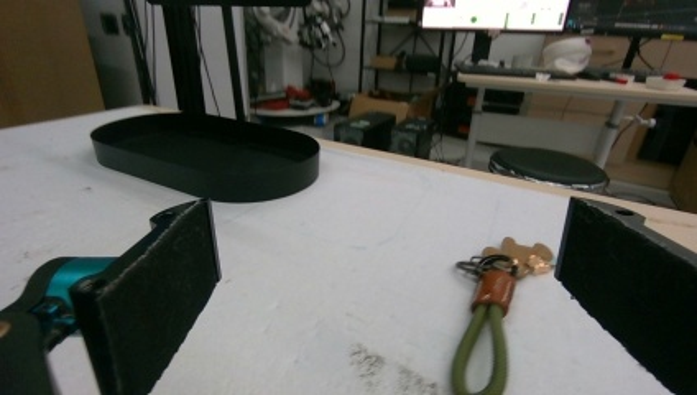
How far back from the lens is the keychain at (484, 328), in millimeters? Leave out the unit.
208
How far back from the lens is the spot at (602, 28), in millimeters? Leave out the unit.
1441
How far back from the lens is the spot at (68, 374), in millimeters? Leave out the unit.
172
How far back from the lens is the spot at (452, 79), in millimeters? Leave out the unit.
2693
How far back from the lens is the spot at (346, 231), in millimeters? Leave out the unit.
300
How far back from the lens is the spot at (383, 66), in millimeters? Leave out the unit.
3009
